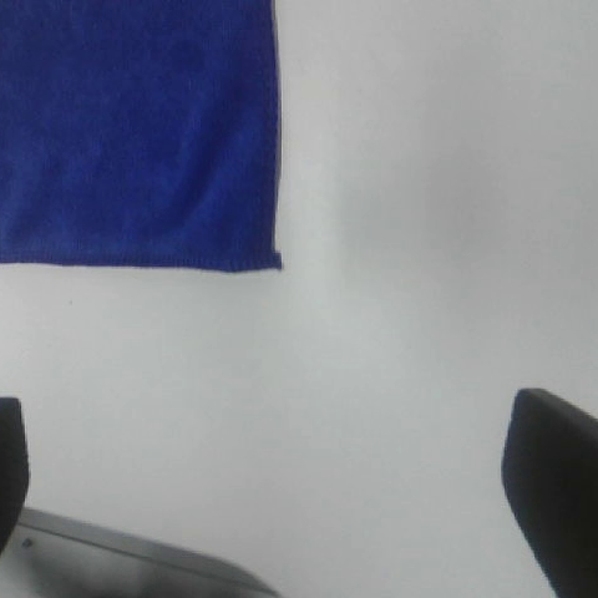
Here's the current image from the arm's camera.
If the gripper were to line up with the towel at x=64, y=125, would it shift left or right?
Left

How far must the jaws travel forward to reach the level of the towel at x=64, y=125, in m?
0.132m

